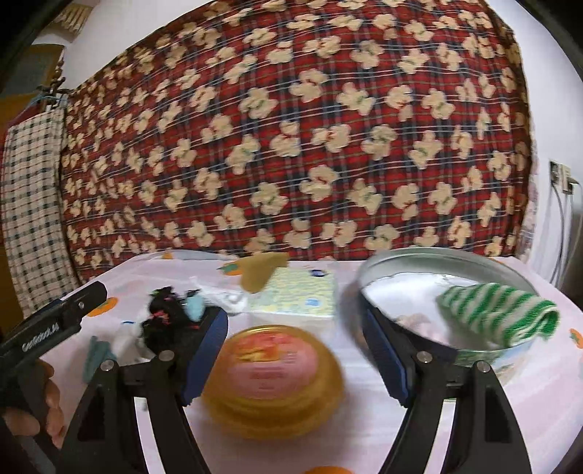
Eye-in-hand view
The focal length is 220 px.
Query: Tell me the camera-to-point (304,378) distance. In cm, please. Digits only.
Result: 14.3
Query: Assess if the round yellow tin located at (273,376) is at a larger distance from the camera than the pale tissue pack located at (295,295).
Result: No.
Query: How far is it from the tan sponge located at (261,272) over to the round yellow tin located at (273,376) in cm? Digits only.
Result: 24.6
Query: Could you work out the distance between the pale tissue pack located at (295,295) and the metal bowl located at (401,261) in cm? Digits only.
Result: 21.3
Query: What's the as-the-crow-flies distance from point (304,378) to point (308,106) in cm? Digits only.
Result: 44.4
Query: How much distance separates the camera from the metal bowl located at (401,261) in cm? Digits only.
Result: 35.7
